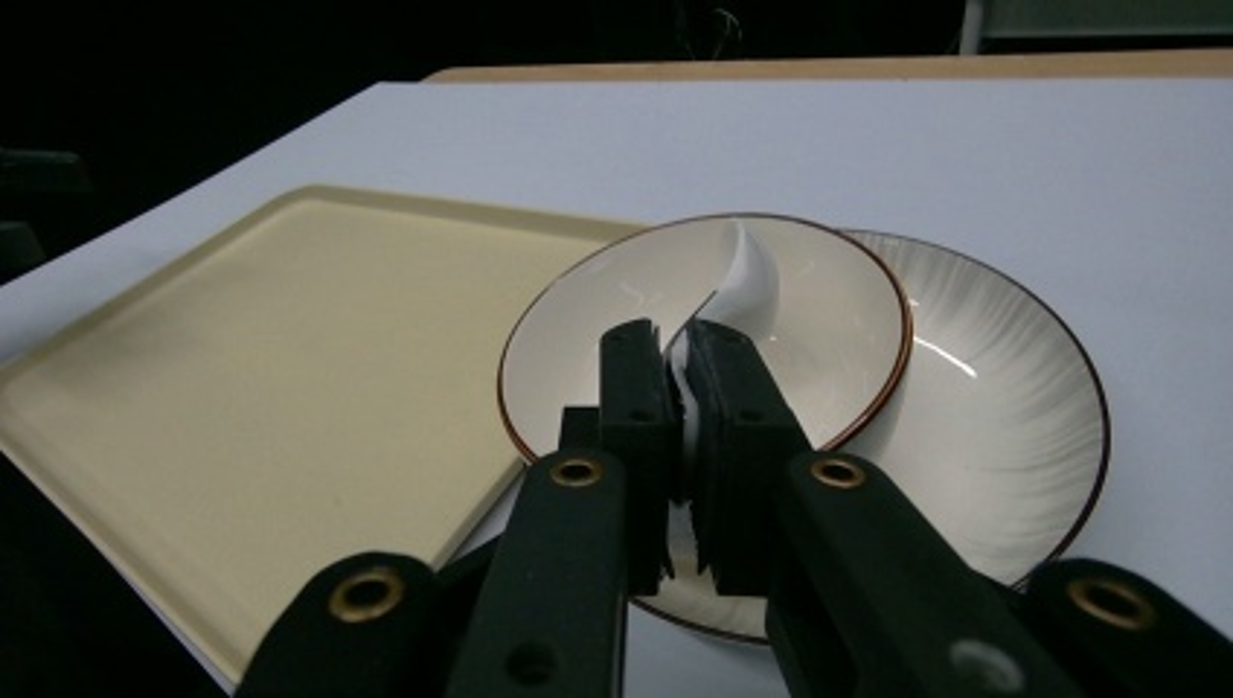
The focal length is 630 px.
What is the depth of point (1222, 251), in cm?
25.8
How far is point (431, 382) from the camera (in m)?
0.30
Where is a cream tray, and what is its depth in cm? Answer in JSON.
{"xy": [263, 362], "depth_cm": 35.2}
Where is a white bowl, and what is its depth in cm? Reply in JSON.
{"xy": [812, 312], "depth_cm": 20.0}
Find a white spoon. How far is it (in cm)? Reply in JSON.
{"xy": [748, 274], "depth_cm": 15.5}
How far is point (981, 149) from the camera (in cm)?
35.2
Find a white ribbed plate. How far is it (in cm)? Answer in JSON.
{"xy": [1004, 394], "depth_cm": 20.9}
